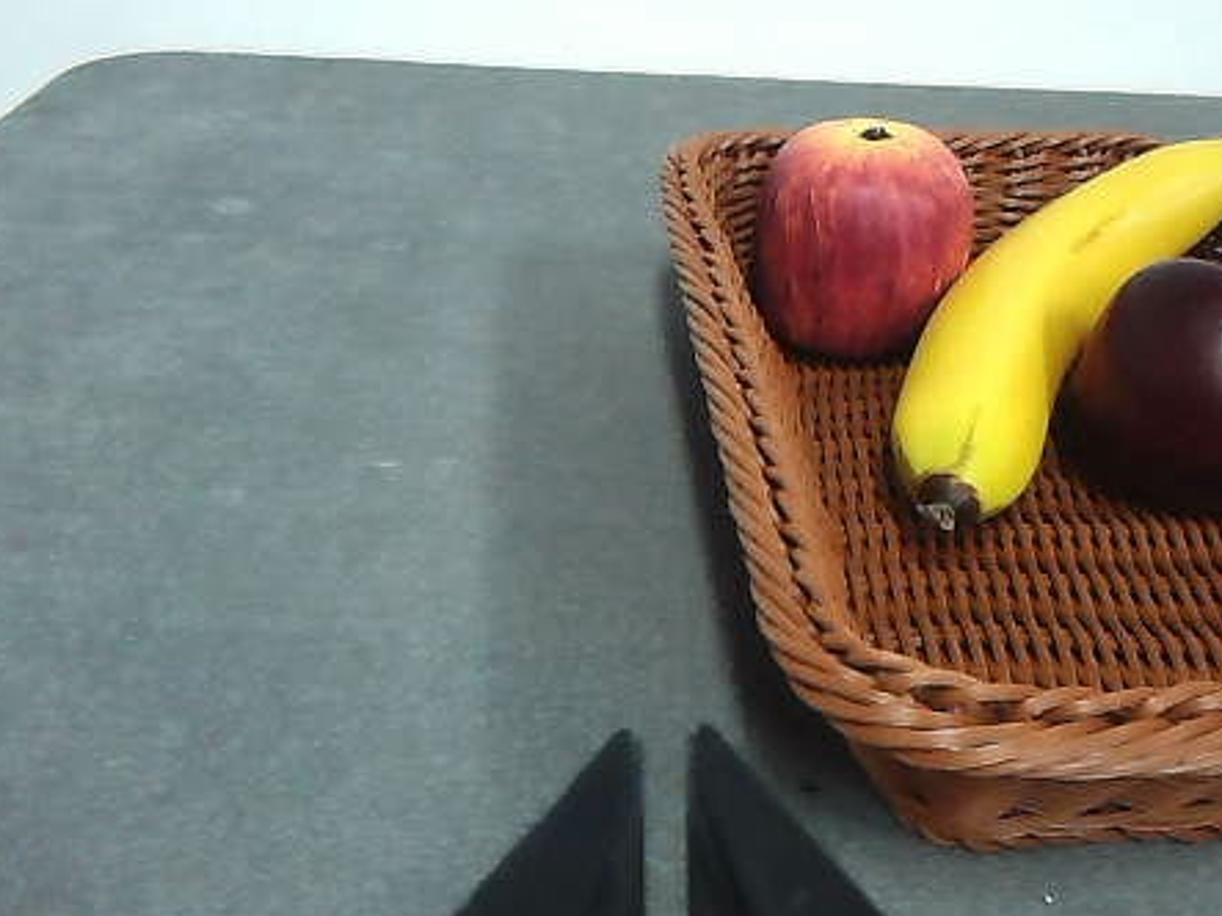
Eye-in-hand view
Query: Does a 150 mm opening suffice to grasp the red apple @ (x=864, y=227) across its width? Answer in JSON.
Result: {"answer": true}
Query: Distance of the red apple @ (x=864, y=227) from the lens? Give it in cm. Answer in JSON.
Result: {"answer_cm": 38}
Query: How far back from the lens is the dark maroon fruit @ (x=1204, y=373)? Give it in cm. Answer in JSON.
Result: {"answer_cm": 32}
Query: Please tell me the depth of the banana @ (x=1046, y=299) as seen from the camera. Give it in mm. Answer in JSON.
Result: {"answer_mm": 368}
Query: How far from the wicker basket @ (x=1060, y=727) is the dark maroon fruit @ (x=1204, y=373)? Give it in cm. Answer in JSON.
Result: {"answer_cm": 14}
